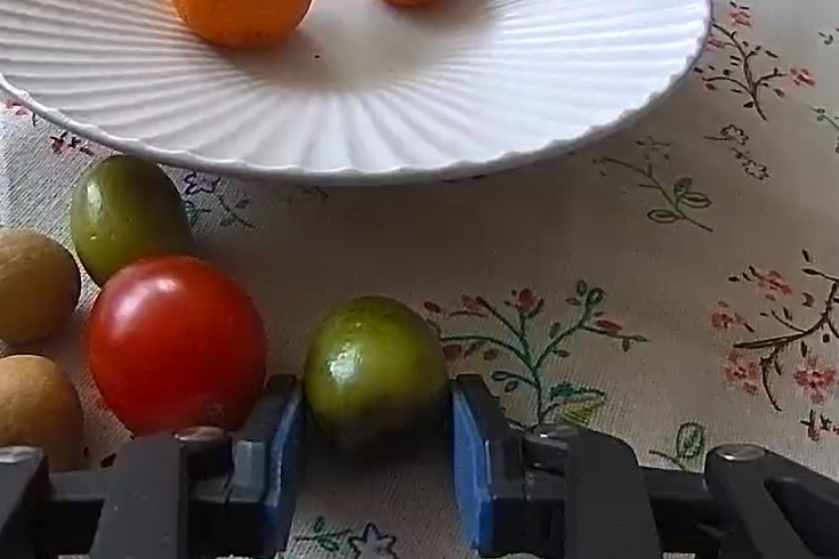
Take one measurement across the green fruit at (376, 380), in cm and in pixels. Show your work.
Real size ≈ 2.4 cm
Edge pixels: (346, 302), (395, 429)
Apparent size = √((395 − 346)² + (429 − 302)²) = 136 px
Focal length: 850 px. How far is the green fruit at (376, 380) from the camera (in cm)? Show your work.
Depth = focal length × real size / apparent size = 850 × 2.4 / 136 = 15.0 cm
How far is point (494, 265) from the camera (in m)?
0.196
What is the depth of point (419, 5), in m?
0.257
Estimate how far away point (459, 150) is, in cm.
17.0
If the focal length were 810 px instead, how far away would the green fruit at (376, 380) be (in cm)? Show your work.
Depth = focal length × real size / apparent size = 810 × 2.4 / 136 = 14.3 cm
